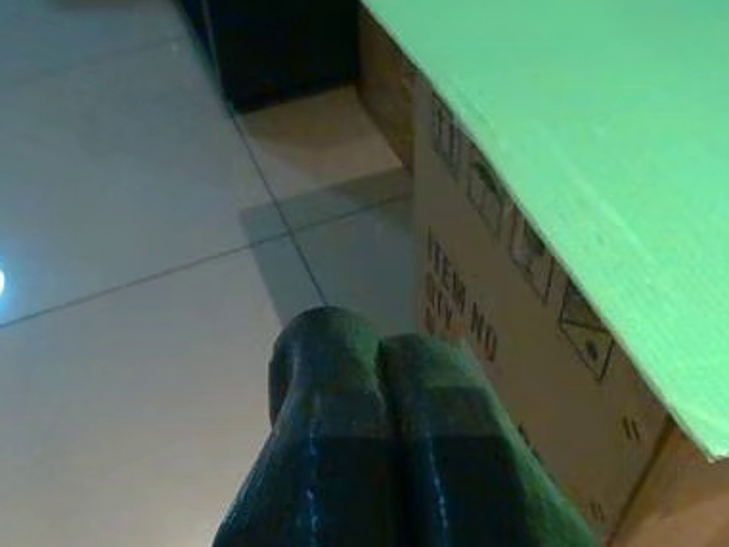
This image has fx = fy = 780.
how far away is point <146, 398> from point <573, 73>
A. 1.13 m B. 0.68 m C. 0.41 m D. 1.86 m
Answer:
B
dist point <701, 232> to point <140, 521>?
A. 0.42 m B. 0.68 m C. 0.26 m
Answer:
B
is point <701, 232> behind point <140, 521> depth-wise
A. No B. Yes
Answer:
A
